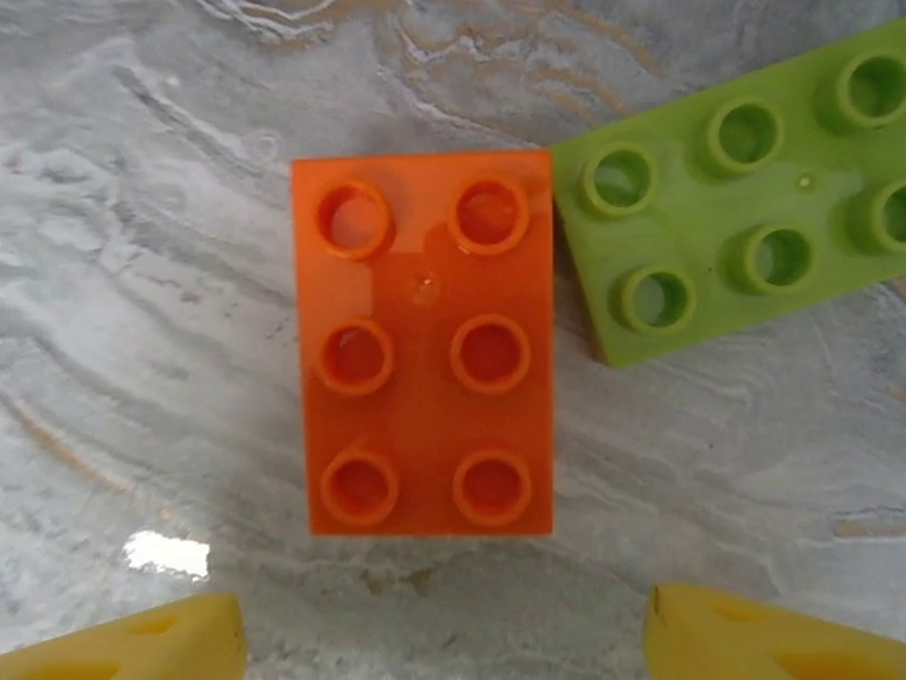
### With the camera looking straight north, which compass direction, west or east, leads from the lime green brick at <755, 183> toward the orange brick at <421, 336>?
West.

### If the gripper were directly over the orange brick at <421, 336> but should be over the lime green brick at <755, 183>, which way should it shift to correct the error, right or left?
Right.

